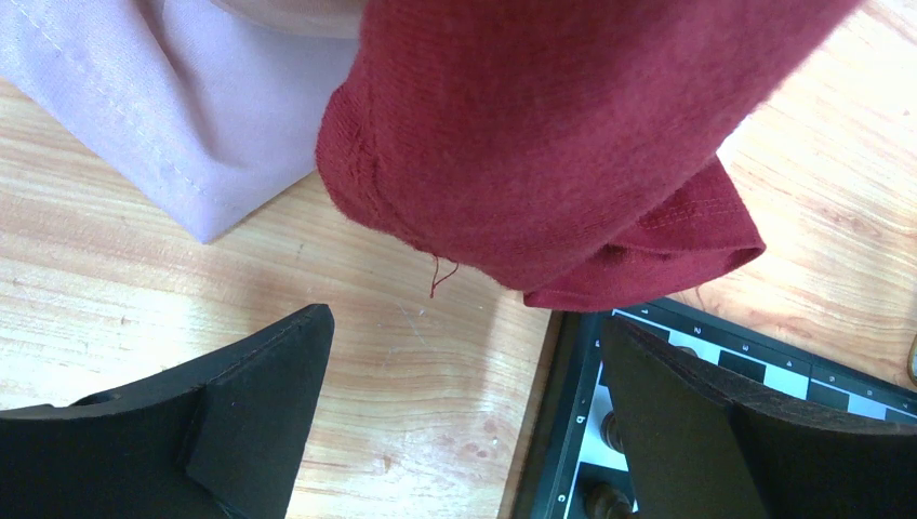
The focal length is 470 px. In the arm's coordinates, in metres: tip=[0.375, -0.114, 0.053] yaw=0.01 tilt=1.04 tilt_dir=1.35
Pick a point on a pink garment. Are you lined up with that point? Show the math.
Pink garment: at (189, 91)
Where the gripper would land if it went straight down: (429, 322)
Error right in the picture ~ -0.087 m
Error up in the picture ~ 0.072 m
Picture right, in the arm's axes = (cos(yaw), sin(yaw)) = (cos(0.01), sin(0.01)) = (1.000, 0.010)
Picture up, in the arm's axes = (-sin(yaw), cos(yaw)) = (-0.010, 1.000)
Move = error right * picture right + error up * picture up = -0.087 * (1.000, 0.010) + 0.072 * (-0.010, 1.000) = (-0.088, 0.071) m
Target = tip + move = (0.375, -0.114) + (-0.088, 0.071) = (0.287, -0.043) m
Distance to move = sqrt((-0.088)**2 + 0.071**2) = 0.113 m
Lined up (within 0.02 m)? 0.113 >= 0.02, so no
